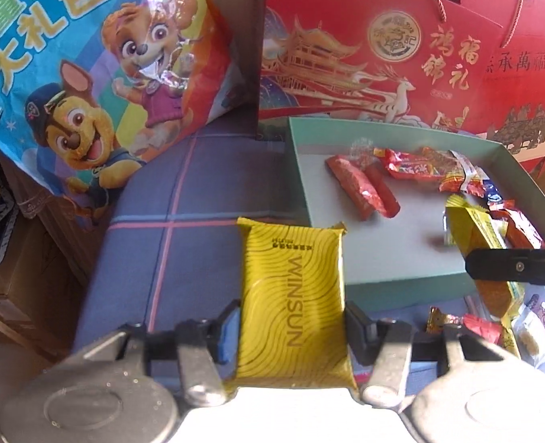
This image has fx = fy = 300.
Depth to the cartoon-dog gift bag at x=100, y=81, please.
28.9 centimeters
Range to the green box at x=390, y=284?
21.4 centimeters
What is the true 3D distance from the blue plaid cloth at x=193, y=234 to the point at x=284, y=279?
17.8 centimeters
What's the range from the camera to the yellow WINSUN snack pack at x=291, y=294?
14.5 centimeters
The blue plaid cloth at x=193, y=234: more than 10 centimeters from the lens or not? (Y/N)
Y
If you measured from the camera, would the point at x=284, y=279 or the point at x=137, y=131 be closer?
the point at x=284, y=279
